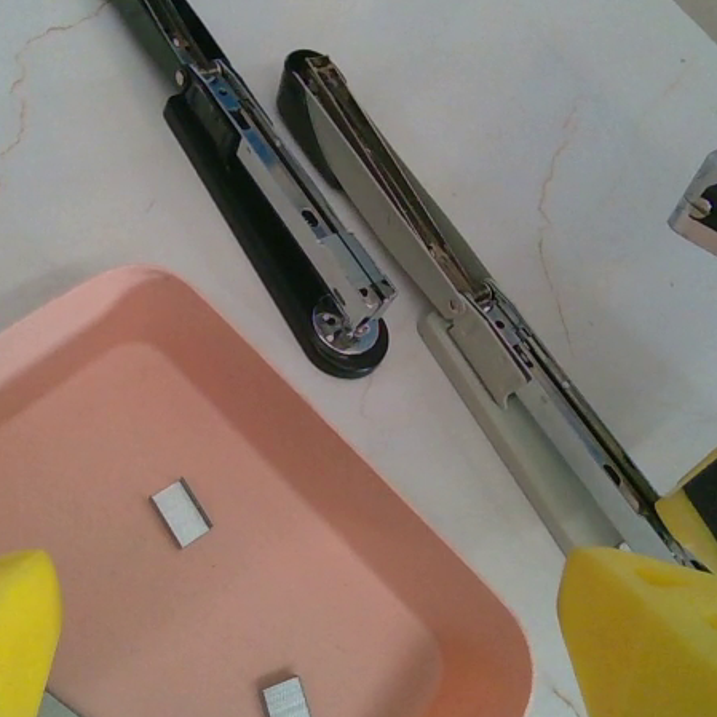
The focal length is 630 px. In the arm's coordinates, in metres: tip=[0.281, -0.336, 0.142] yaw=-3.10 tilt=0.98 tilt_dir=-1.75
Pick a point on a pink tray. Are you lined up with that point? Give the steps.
Pink tray: at (315, 428)
Going straight down, the gripper lands at: (194, 638)
Gap right in the picture ~ 0.029 m
Gap up in the picture ~ 0.059 m
Picture right, in the arm's axes = (cos(yaw), sin(yaw)) = (cos(-3.10), sin(-3.10)) = (-0.999, -0.042)
Picture up, in the arm's axes = (-sin(yaw), cos(yaw)) = (0.042, -0.999)
Move = gap right * picture right + gap up * picture up = 0.029 * (-0.999, -0.042) + 0.059 * (0.042, -0.999) = (-0.026, -0.060) m
New position = tip + move = (0.281, -0.336) + (-0.026, -0.060) = (0.255, -0.396) m
Length of the move = sqrt((-0.026)**2 + (-0.060)**2) = 0.065 m
Lined up (within 0.02 m)? 0.065 >= 0.02, so no
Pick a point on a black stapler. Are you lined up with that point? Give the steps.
Black stapler: at (269, 237)
Going straight down, the gripper lands at: (194, 638)
Gap right in the picture ~ 0.018 m
Gap up in the picture ~ 0.151 m
Picture right, in the arm's axes = (cos(yaw), sin(yaw)) = (cos(-3.10), sin(-3.10)) = (-0.999, -0.042)
Picture up, in the arm's axes = (-sin(yaw), cos(yaw)) = (0.042, -0.999)
Move = gap right * picture right + gap up * picture up = 0.018 * (-0.999, -0.042) + 0.151 * (0.042, -0.999) = (-0.012, -0.152) m
New position = tip + move = (0.281, -0.336) + (-0.012, -0.152) = (0.269, -0.488) m
Length of the move = sqrt((-0.012)**2 + (-0.152)**2) = 0.152 m
Lined up (within 0.02 m)? 0.152 >= 0.02, so no
